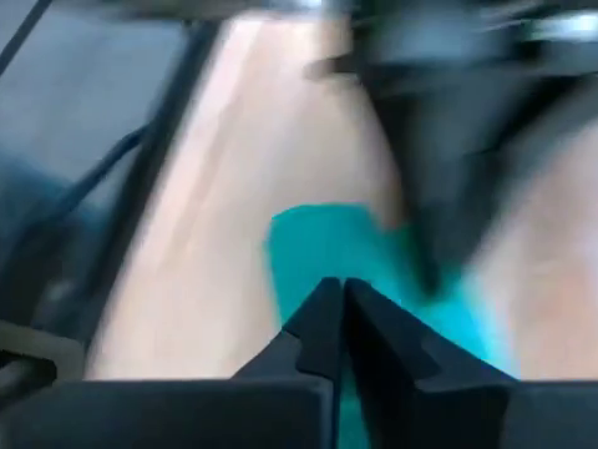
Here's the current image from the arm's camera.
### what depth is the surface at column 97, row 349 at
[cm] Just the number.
14.5

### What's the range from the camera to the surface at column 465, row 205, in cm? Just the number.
11.1

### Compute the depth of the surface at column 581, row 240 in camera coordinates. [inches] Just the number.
5.1

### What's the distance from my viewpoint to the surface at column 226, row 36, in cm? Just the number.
20.2

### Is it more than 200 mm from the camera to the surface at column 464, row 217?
no

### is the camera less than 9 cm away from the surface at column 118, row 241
no

